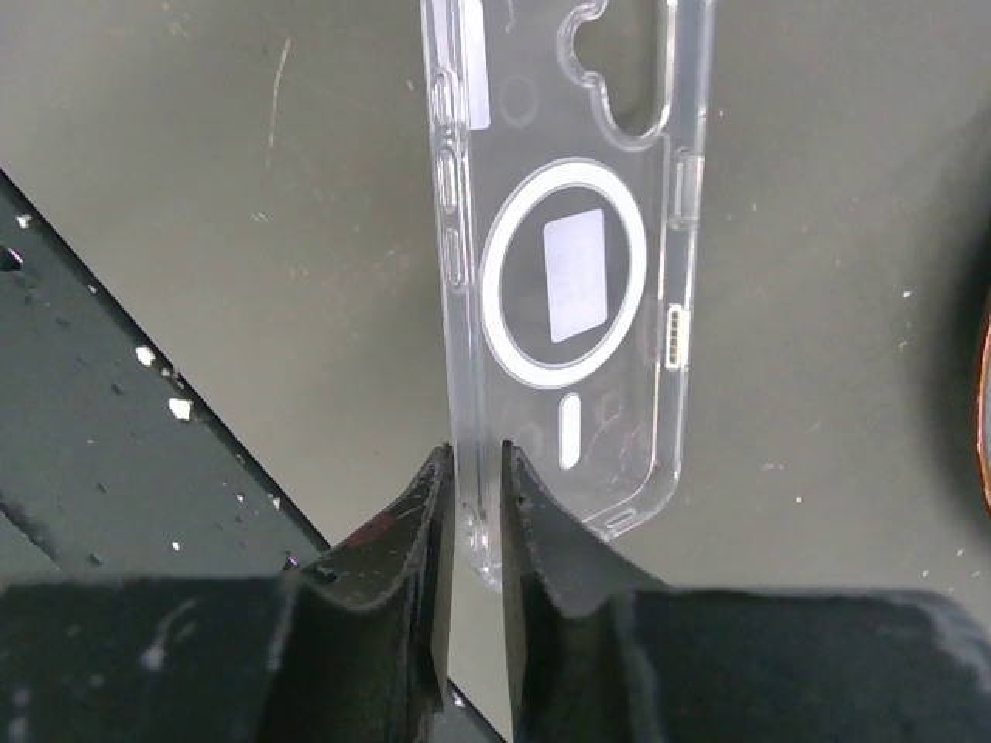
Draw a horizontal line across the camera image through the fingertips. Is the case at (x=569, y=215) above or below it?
above
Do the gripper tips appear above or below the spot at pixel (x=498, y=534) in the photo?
above
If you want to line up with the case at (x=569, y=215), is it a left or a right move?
right
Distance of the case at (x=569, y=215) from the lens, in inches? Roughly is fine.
7 in
